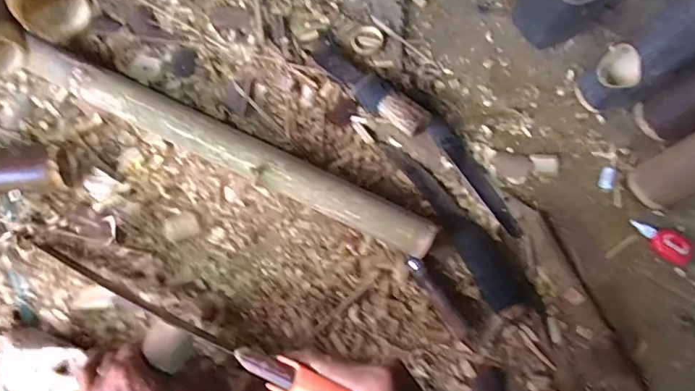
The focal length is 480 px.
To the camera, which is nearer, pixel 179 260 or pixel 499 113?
pixel 179 260

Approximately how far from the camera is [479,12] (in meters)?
0.80

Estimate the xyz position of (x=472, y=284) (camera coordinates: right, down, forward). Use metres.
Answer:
(0.160, 0.115, 0.623)

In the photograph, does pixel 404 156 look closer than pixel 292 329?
No

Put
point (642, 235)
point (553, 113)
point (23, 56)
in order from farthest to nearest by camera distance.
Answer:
point (553, 113) → point (642, 235) → point (23, 56)

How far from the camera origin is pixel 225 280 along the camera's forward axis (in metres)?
0.60

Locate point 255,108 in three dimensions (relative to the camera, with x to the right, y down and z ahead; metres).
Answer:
(-0.135, -0.128, 0.688)

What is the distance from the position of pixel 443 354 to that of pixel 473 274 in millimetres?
108

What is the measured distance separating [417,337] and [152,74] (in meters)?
0.53

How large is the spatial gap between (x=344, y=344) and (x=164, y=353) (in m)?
0.21

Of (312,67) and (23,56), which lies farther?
(312,67)

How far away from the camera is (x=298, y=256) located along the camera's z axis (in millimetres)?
622

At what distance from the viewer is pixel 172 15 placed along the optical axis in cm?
73.8

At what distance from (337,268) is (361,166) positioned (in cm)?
15.3

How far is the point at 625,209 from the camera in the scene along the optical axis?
684mm

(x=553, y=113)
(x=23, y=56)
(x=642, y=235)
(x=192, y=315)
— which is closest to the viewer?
(x=23, y=56)

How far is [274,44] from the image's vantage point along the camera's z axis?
2.394 ft

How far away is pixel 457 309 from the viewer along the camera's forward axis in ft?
1.99

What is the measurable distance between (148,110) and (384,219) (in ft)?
1.12

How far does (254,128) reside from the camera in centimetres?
68.3

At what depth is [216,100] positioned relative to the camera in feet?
2.26

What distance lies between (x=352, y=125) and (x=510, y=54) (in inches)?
11.66

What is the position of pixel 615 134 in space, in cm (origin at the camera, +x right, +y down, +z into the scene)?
(40.4, -9.3, 73.3)
